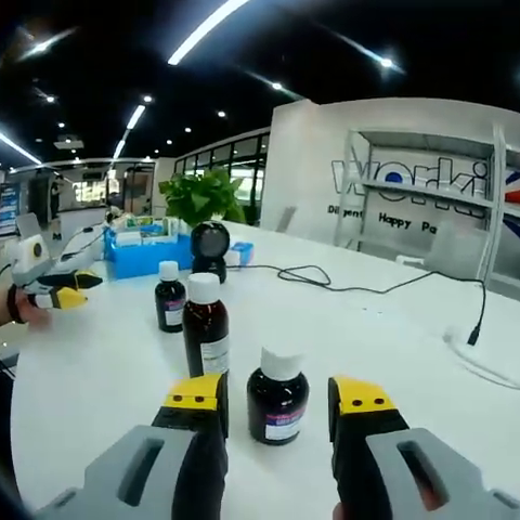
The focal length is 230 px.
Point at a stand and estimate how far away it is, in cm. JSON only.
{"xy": [210, 250], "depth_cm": 46.9}
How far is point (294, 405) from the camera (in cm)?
13.9
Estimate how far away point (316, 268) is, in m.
0.70
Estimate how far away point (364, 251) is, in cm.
263.8
